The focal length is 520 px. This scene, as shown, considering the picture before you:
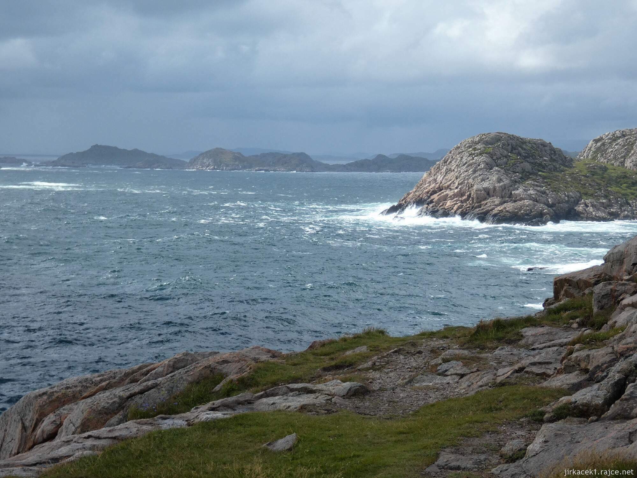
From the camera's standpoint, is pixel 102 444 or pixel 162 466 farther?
pixel 102 444

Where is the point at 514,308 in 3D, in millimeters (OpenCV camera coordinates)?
(16588, 5898, 43844)

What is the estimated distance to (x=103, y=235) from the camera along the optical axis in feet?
259

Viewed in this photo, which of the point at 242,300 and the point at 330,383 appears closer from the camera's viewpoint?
the point at 330,383

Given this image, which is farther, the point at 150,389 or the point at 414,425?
the point at 150,389

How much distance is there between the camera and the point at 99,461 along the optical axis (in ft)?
42.7

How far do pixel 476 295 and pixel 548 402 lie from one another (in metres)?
35.4

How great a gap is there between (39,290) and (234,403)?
38848mm

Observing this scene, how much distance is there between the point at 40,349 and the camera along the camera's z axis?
36.9 metres

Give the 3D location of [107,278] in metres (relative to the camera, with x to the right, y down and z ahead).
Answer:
(-21.98, 4.16, 53.88)

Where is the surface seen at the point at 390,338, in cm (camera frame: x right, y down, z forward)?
(384, 532, 2762)

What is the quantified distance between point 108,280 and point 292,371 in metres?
37.0

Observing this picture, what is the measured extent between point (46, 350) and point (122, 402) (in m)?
19.6

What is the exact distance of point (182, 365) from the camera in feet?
78.6

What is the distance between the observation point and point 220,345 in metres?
37.6

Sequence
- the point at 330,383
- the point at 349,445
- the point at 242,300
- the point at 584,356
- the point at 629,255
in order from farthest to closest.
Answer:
the point at 242,300, the point at 629,255, the point at 330,383, the point at 584,356, the point at 349,445

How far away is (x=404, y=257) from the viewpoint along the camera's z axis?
219 ft

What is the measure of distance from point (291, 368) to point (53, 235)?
6619cm

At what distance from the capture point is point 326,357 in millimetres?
25531

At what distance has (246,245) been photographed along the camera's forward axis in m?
73.9

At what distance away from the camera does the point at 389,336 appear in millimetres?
28250

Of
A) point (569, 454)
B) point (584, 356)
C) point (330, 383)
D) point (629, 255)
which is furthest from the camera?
point (629, 255)

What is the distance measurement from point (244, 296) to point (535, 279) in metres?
30.2
